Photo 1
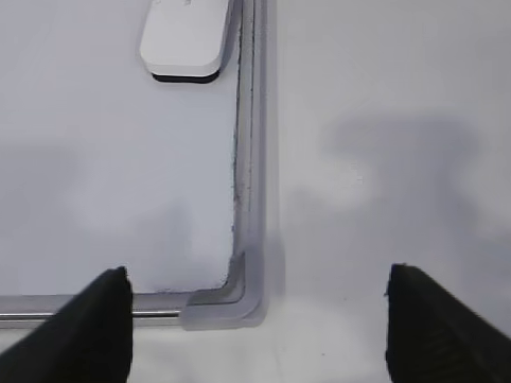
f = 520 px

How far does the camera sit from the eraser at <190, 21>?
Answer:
The eraser at <190, 21> appears at a camera distance of 16 inches.
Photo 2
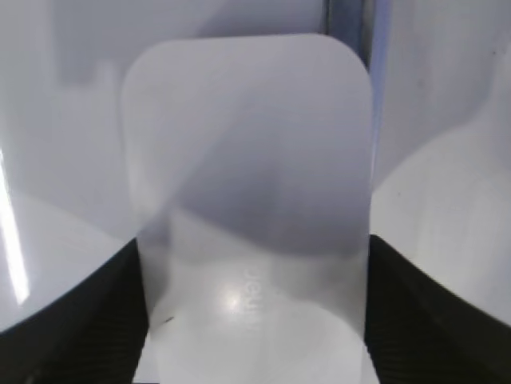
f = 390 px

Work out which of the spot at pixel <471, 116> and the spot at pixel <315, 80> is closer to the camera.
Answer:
Depth-wise, of the spot at pixel <471, 116> and the spot at pixel <315, 80>, the nearer is the spot at pixel <315, 80>.
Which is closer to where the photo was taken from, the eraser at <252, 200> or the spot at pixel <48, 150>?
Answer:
Of the eraser at <252, 200> and the spot at pixel <48, 150>, nearest the camera position is the eraser at <252, 200>.
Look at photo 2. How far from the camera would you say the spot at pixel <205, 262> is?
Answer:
The camera is separated from the spot at pixel <205, 262> by 4 inches.
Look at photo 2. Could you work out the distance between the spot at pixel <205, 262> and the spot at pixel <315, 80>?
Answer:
The distance of the spot at pixel <205, 262> from the spot at pixel <315, 80> is about 2 inches.
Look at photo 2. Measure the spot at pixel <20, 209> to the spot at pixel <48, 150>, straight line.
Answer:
In the real scene, the spot at pixel <20, 209> and the spot at pixel <48, 150> are separated by 1 inch, point to point.
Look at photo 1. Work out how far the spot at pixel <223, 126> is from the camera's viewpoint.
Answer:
Seen from the camera, the spot at pixel <223, 126> lies at a depth of 15 inches.
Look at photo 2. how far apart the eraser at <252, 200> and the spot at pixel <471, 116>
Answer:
Measured point to point, the eraser at <252, 200> and the spot at pixel <471, 116> are 4 inches apart.
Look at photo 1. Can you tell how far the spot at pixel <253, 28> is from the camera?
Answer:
The photo places the spot at pixel <253, 28> at a depth of 17 inches.
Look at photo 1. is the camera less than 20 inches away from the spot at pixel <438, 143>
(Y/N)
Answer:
Y
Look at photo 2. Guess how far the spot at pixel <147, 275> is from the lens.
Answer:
The camera's distance to the spot at pixel <147, 275> comes out to 4 inches.
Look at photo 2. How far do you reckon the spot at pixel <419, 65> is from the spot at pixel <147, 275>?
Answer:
As the crow flies, the spot at pixel <419, 65> to the spot at pixel <147, 275> is 4 inches.
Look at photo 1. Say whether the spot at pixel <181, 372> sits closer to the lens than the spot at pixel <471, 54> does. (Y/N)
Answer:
Y
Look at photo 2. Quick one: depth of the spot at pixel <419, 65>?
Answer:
The distance between the lens and the spot at pixel <419, 65> is 5 inches.
